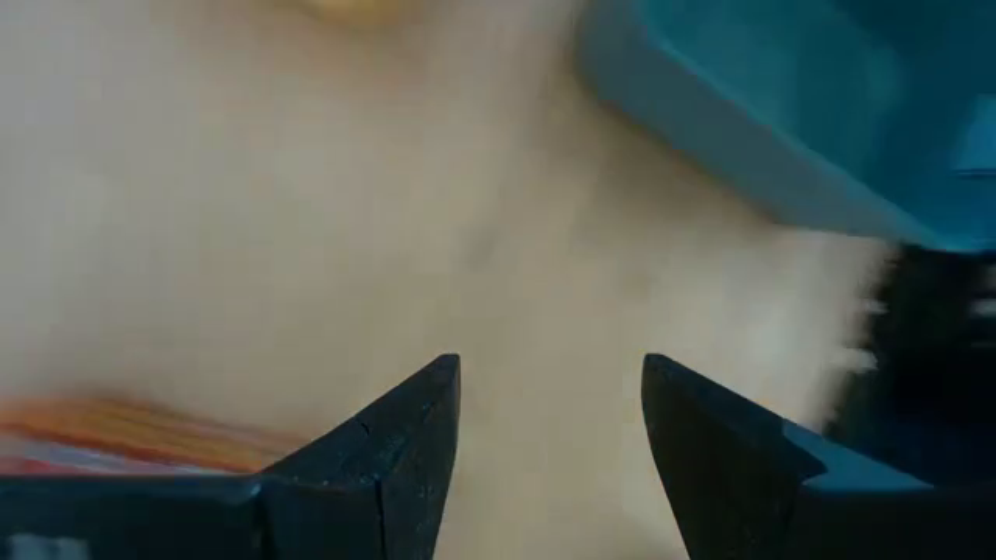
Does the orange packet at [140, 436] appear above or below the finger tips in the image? In the image, the orange packet at [140, 436] is below the finger tips.
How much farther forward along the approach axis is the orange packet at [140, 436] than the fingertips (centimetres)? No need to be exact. I'd say 6 cm.
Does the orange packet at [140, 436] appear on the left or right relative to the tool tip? For the orange packet at [140, 436], it's left.
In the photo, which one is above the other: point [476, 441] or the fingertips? The fingertips appear above point [476, 441] in the photo.
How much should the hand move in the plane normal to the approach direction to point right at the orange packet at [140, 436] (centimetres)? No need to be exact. Move the gripper 15 cm to the left and 7 cm down.
